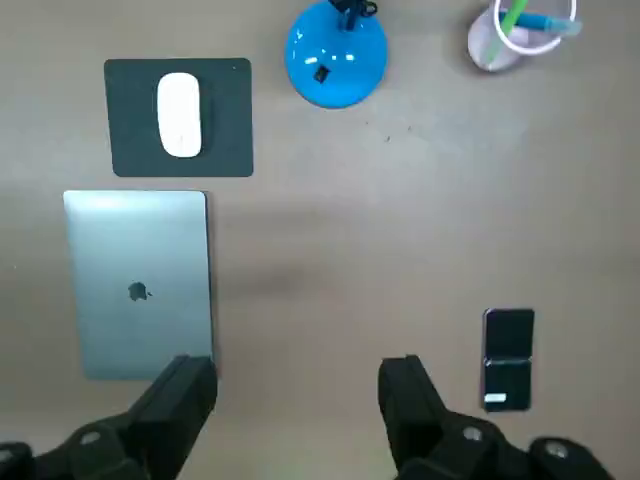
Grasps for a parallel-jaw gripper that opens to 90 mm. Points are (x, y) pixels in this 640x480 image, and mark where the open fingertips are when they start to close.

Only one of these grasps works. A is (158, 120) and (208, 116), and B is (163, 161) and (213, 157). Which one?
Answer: A

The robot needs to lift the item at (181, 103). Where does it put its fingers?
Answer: [[156, 117], [210, 117]]

